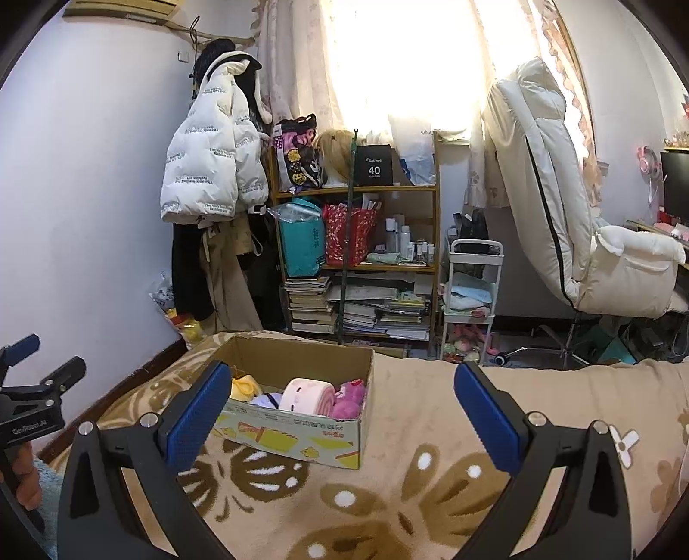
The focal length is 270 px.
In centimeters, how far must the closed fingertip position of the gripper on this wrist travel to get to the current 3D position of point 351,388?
26.3

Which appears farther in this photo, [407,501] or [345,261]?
[345,261]

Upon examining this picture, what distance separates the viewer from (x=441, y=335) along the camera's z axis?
115.6 cm

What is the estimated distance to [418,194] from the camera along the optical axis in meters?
1.173

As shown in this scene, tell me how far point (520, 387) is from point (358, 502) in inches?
14.08

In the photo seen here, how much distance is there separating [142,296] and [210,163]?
0.737 m

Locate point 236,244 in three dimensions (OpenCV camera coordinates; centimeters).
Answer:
(-48.0, -18.5, 112.0)

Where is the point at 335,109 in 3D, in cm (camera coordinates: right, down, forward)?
(-3.5, -81.6, 103.6)

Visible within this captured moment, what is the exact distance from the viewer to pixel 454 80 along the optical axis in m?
0.829

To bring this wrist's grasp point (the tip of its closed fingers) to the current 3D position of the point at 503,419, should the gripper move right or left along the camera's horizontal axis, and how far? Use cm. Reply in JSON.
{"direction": "right", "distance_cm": 4.9}

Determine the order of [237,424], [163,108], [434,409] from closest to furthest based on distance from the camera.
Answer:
1. [237,424]
2. [434,409]
3. [163,108]

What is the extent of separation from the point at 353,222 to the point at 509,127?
0.678 metres

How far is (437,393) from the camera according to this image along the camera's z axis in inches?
16.51

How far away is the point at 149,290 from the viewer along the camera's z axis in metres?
1.023

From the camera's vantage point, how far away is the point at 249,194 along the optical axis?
3.153 feet

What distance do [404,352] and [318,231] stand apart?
64.7 cm

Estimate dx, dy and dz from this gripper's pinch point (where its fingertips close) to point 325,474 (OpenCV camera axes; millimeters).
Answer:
(-25, 213, 160)

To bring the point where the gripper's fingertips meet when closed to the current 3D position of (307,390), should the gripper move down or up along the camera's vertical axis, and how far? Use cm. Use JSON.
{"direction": "down", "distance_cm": 9.1}

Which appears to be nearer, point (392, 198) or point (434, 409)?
point (434, 409)

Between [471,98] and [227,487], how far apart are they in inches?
55.77

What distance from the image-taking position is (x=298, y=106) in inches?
41.64

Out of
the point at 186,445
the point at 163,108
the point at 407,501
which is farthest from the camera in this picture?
the point at 163,108

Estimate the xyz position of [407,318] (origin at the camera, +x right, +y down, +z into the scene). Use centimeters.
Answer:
(28.5, 14.2, 115.2)

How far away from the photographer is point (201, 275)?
105.7cm

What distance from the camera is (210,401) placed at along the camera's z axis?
85 mm

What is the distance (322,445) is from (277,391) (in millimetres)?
184

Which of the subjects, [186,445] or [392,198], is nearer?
[186,445]
